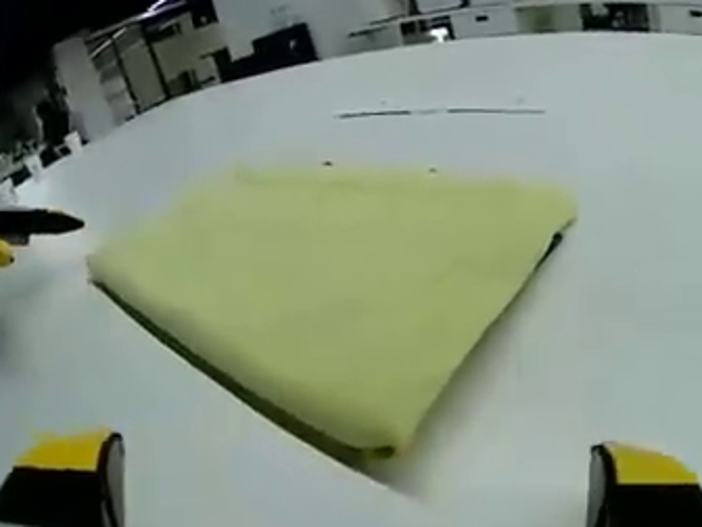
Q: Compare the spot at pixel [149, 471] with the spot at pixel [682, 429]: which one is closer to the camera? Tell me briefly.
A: The spot at pixel [682, 429], by the look of it.
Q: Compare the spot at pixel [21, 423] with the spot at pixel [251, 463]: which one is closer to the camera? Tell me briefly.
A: The spot at pixel [251, 463], by the look of it.
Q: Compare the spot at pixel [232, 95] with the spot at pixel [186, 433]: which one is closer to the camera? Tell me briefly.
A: The spot at pixel [186, 433], by the look of it.
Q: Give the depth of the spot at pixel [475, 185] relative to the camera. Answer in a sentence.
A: I'd estimate 29.9 centimeters.
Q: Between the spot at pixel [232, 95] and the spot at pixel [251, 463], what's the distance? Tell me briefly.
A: About 119.5 centimeters, straight-line.
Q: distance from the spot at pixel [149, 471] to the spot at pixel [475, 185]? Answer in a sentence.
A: They're about 26.6 centimeters apart.
